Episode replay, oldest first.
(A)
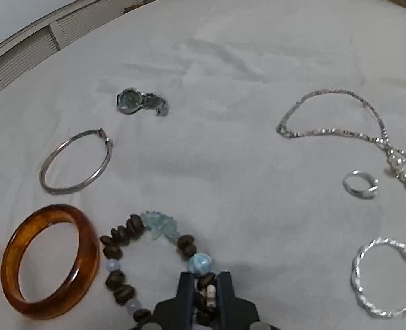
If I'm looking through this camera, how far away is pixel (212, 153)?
0.159 meters

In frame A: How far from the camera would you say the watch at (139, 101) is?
0.223 meters

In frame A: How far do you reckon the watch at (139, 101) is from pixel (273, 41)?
0.187 meters

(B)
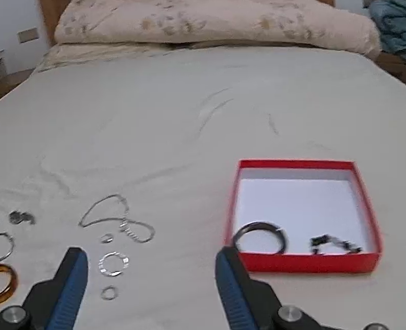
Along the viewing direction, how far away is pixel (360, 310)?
0.309 meters

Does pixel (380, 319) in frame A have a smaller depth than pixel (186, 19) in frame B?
Yep

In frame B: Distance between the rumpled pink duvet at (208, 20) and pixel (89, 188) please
1.061 meters

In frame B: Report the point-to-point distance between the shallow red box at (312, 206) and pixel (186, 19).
1.151 meters

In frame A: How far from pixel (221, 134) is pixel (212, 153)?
0.019 meters

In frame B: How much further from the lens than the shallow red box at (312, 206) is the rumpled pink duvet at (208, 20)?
0.853 meters

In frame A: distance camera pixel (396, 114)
0.163 meters

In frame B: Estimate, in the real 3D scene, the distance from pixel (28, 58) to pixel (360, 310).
2.313 meters

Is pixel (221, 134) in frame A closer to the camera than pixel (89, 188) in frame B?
Yep

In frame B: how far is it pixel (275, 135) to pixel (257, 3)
0.989 meters

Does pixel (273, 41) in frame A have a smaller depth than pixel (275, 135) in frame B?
Yep

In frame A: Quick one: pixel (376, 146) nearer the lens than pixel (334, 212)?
Nope

